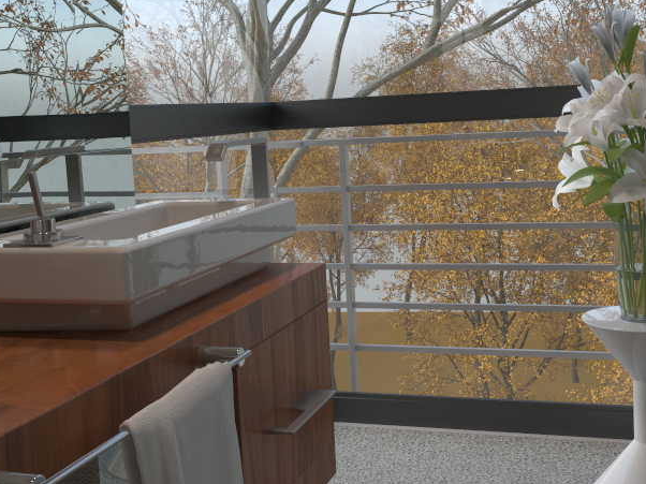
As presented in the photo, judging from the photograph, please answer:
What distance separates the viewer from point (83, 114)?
2032mm

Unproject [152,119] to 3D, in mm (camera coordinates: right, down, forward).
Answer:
(-426, -307, 2368)

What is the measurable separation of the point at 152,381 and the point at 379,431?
1842 millimetres

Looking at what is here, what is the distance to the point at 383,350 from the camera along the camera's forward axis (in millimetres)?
7426

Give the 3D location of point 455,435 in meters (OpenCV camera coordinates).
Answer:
(0.42, 0.61, 3.06)

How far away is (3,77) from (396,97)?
1.52 meters

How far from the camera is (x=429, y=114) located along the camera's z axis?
2.98m

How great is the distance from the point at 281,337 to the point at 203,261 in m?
0.28

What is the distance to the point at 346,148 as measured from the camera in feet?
25.2

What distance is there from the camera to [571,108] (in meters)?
2.38

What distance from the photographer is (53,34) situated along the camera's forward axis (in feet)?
6.22

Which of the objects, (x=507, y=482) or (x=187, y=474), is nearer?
(x=187, y=474)

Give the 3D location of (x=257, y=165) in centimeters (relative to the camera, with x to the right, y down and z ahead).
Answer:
(-16, -18, 229)

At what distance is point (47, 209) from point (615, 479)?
61.5 inches

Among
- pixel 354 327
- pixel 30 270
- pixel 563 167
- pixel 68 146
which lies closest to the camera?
pixel 30 270

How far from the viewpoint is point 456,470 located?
2.77 metres

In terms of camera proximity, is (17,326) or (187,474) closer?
(187,474)

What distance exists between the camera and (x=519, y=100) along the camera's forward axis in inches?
114

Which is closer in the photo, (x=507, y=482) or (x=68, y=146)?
(x=68, y=146)

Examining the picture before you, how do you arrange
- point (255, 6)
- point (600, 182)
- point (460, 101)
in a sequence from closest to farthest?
point (600, 182) < point (460, 101) < point (255, 6)

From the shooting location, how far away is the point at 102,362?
1.35m

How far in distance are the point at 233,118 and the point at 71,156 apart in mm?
903

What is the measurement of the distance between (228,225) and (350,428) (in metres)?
1.56
